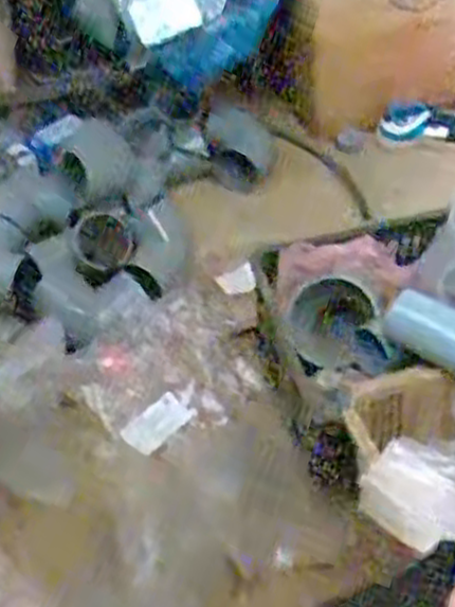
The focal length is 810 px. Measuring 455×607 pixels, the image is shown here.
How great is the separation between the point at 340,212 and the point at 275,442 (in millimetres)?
581

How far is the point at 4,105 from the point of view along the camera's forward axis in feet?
4.94

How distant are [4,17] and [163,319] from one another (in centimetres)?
63.6

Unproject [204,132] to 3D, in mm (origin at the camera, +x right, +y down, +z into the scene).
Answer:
(-42, -319, 1501)

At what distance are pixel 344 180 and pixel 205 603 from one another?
2.734ft

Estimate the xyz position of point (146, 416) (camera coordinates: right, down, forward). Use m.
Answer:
(-0.116, 0.160, 1.177)

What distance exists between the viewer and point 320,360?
41.85 inches

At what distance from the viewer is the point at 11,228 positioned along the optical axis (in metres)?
1.45

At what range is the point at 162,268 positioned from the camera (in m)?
1.30

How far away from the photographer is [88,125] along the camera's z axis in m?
1.52

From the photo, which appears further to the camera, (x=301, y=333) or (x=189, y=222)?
(x=189, y=222)

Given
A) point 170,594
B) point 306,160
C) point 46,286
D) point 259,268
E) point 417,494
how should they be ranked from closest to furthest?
point 417,494
point 170,594
point 259,268
point 46,286
point 306,160

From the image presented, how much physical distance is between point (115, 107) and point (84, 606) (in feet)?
2.92

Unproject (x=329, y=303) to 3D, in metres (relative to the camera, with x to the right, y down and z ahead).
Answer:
(0.130, -0.001, 1.052)

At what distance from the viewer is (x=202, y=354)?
1273 millimetres

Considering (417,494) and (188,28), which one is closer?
(417,494)

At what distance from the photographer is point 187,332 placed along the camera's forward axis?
1276 millimetres

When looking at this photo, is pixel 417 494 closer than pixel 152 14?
Yes

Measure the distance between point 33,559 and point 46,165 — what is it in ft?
2.65

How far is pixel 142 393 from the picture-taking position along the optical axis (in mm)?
1198

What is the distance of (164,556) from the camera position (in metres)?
0.99

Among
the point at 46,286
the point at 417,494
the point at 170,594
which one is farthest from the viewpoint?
the point at 46,286

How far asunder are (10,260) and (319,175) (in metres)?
0.58
